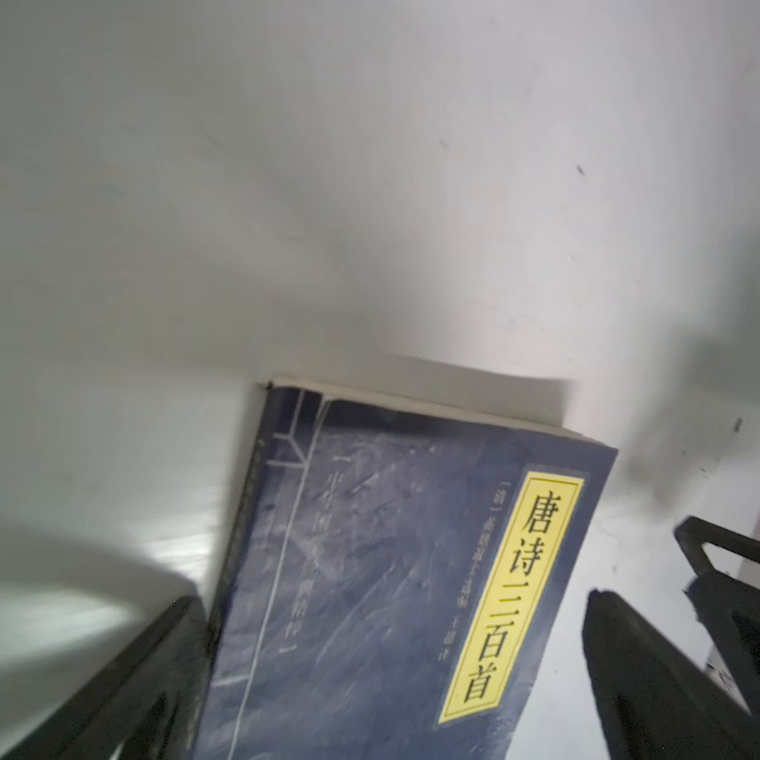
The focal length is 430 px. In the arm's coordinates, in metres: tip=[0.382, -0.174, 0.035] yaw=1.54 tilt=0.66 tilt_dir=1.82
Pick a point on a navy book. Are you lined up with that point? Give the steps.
Navy book: pixel (357, 526)
Going straight down, the gripper lands at: (348, 570)
Error right in the image ~ 0.003 m
Error up in the image ~ 0.011 m
Image right, in the arm's axes = (cos(yaw), sin(yaw)) = (cos(1.54), sin(1.54)) = (0.031, 1.000)
Image up, in the arm's axes = (-sin(yaw), cos(yaw)) = (-1.000, 0.031)
Move = error right * image right + error up * image up = 0.003 * (0.031, 1.000) + 0.011 * (-1.000, 0.031) = (-0.011, 0.003) m
Target = tip + move = (0.382, -0.174) + (-0.011, 0.003) = (0.371, -0.171) m
Length of the move = sqrt((-0.011)**2 + 0.003**2) = 0.011 m
Lined up (within 0.02 m)? 0.011 < 0.02, so yes
